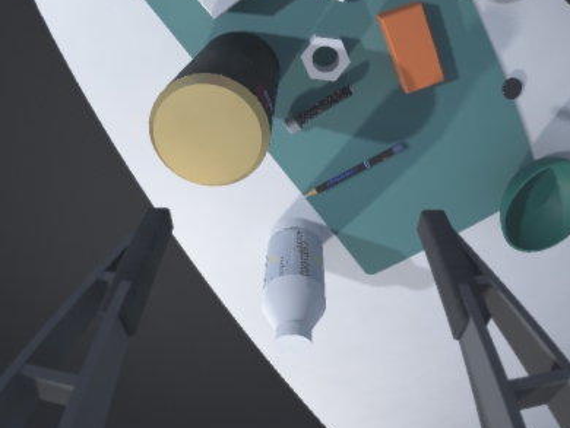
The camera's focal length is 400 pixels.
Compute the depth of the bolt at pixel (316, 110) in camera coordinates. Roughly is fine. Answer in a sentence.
In camera coordinates, the bolt at pixel (316, 110) has a depth of 303 mm.
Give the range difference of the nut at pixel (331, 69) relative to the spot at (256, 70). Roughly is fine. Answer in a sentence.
Seen from the camera, the nut at pixel (331, 69) lies further off than the spot at (256, 70) by about 66 mm.
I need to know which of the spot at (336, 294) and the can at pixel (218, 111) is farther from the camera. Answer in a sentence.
Of the spot at (336, 294) and the can at pixel (218, 111), the camera is farther from the spot at (336, 294).
